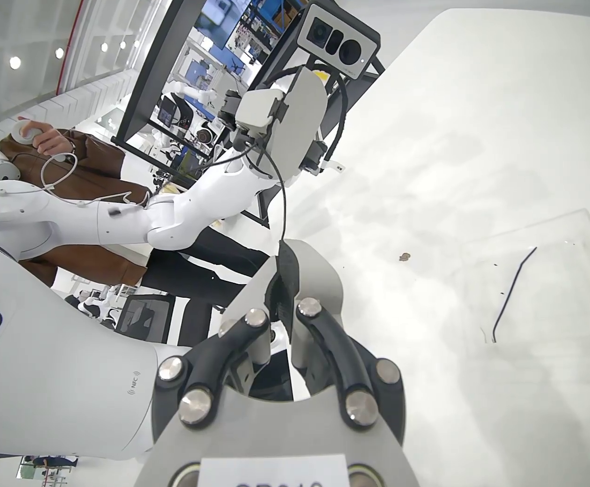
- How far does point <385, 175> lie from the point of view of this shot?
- 14.7 in
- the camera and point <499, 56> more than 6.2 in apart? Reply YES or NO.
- YES
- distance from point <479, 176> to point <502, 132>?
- 2.4 in
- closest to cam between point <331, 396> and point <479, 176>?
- point <331, 396>
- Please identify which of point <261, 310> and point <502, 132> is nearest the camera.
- point <261, 310>
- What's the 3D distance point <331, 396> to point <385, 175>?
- 14.7 in
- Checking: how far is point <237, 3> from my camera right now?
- 102.8 in
